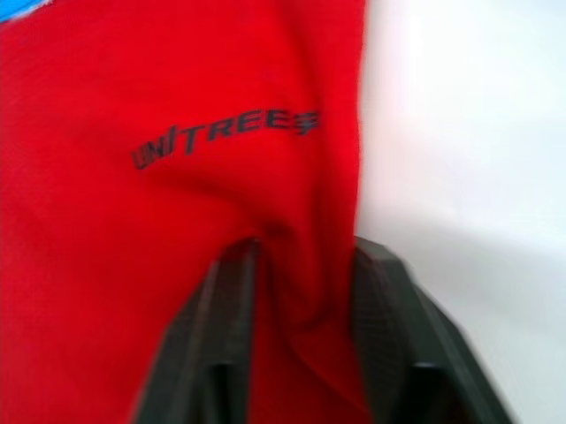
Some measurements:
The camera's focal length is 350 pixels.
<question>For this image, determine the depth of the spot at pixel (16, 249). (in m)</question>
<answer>About 0.105m from the camera.</answer>
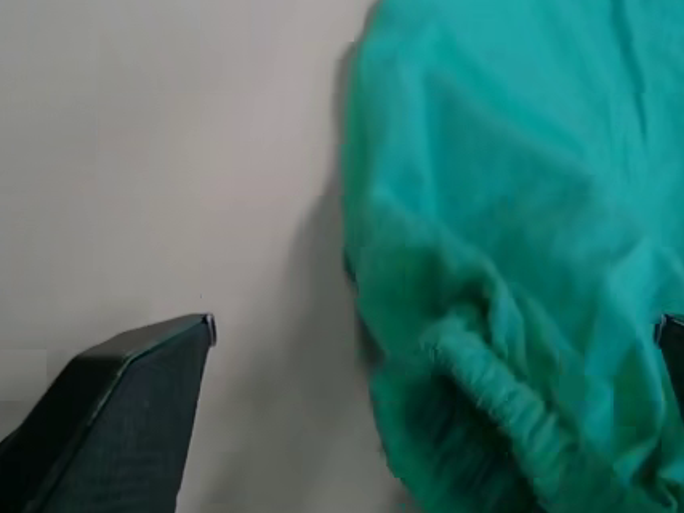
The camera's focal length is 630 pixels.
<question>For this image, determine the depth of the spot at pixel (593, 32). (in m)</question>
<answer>About 0.265m from the camera.</answer>
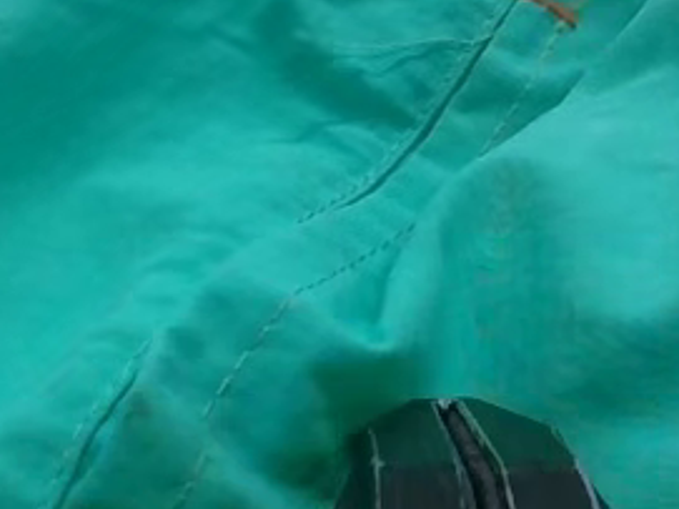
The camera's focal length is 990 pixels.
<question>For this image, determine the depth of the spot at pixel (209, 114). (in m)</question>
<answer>About 0.122m from the camera.</answer>
